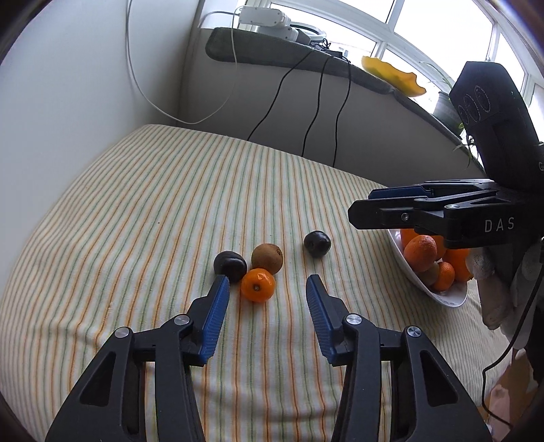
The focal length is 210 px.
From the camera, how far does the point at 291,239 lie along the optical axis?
201 mm

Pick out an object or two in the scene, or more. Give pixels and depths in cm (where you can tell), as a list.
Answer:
- white cable (139, 89)
- brown kiwi (267, 258): 15.4 cm
- striped cloth (170, 204): 18.7 cm
- small mandarin (257, 285): 13.3 cm

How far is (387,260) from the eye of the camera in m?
0.216

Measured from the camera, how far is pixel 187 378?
0.049 meters

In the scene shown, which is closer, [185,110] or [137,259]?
[137,259]

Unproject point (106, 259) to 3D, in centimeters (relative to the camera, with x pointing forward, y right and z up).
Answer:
(12.8, -12.9, -2.7)

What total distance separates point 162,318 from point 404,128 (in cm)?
60.3

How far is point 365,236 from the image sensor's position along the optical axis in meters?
0.234

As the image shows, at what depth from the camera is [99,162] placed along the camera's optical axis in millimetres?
196

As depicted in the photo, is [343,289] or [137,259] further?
[343,289]

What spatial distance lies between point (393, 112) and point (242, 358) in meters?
0.559

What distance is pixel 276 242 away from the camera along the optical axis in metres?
0.194

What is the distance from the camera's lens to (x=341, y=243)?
0.215 meters

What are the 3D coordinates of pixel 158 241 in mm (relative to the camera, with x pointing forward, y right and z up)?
(157, -91, -14)

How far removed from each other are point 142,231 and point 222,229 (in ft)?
0.240

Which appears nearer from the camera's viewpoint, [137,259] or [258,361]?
[258,361]

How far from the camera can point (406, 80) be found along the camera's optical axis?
0.321 metres

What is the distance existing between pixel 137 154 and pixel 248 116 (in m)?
0.278
